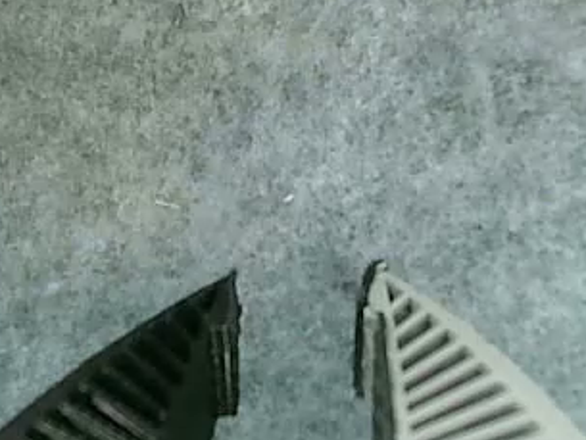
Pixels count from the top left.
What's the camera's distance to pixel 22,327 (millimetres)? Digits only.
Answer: 145
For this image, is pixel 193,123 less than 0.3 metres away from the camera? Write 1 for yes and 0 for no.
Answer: 1
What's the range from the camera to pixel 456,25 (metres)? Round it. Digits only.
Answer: 0.13
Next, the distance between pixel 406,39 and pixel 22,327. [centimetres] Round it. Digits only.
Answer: 8
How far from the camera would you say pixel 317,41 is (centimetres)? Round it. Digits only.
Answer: 13
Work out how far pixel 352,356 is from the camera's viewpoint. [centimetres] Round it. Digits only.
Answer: 13
